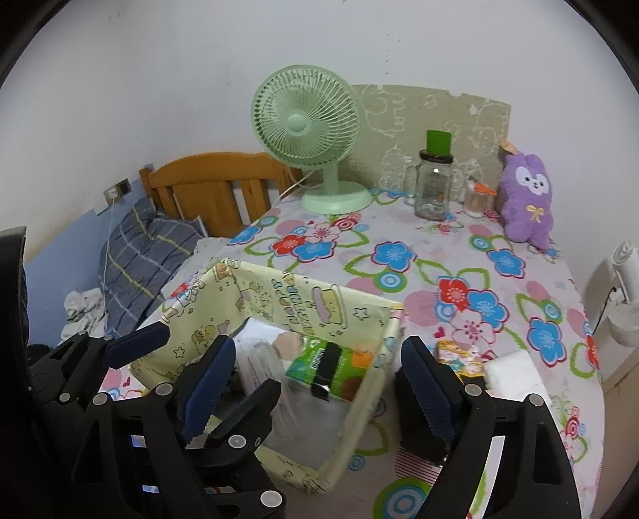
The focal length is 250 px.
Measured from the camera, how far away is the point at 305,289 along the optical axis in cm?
22.4

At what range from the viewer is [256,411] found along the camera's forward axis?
0.310ft

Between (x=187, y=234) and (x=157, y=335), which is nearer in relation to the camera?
(x=157, y=335)

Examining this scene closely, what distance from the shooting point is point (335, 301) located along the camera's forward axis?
0.695ft

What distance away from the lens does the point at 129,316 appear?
0.683 meters

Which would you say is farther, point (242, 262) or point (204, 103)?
point (204, 103)

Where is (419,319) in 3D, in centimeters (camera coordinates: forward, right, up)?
(28.8, 12.9, -5.8)

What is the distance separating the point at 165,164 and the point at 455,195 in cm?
117.7

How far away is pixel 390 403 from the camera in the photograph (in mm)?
213

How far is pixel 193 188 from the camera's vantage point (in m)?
0.892

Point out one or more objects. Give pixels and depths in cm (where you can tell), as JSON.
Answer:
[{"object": "green tissue pack", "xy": [328, 359], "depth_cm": 22.4}, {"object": "yellow cartoon-print fabric box", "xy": [304, 304], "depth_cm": 23.5}, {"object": "purple plush", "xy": [527, 200]}]

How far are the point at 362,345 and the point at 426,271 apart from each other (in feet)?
0.637

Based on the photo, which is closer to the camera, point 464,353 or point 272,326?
point 464,353

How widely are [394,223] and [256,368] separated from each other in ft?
1.273

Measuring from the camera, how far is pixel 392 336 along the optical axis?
16.5 cm

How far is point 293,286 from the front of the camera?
228 millimetres

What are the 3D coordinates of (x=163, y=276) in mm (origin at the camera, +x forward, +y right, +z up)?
(766, -556, -10)

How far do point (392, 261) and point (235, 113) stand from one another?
677 millimetres
